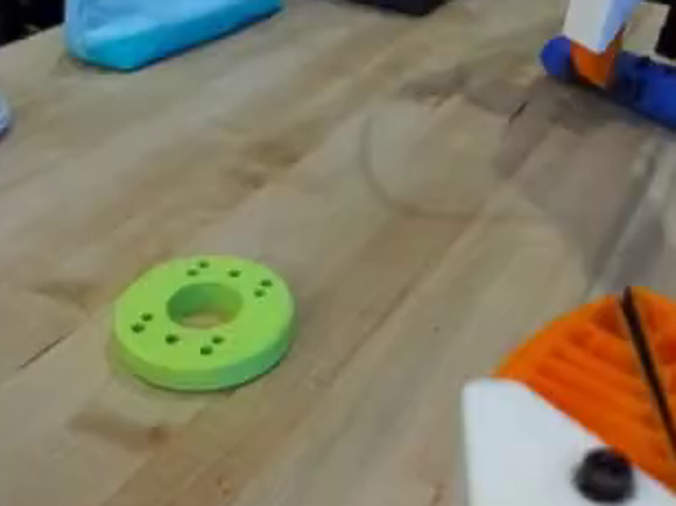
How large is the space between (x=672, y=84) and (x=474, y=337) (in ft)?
1.02

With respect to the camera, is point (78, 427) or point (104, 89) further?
point (104, 89)

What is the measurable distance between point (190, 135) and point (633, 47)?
1.428 feet

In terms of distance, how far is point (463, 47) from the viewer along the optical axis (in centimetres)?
74.6

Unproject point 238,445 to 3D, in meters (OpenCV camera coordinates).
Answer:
(-0.044, 0.087, 0.365)

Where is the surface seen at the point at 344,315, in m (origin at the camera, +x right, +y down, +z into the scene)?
(0.004, 0.034, 0.437)

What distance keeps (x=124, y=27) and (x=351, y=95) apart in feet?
0.62

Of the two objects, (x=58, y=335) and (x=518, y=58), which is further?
(x=518, y=58)

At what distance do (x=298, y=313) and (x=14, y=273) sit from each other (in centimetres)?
16.2

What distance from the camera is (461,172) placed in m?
0.56

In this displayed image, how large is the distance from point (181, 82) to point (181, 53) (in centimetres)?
6.1

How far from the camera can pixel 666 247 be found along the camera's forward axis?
49.0 cm

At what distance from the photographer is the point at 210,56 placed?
0.72 meters

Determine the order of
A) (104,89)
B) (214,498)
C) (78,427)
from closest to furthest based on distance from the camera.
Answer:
(214,498) < (78,427) < (104,89)

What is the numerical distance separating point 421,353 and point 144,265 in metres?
0.17

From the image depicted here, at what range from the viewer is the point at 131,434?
0.37 m

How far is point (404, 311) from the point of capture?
17.34 inches

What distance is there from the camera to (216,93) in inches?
25.89

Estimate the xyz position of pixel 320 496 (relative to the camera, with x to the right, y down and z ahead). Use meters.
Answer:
(-0.007, 0.104, 0.342)

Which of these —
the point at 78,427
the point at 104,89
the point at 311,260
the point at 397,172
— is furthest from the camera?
the point at 104,89

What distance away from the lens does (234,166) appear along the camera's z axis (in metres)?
0.56

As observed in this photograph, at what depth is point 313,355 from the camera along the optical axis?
0.41m

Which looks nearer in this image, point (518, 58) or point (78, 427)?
point (78, 427)
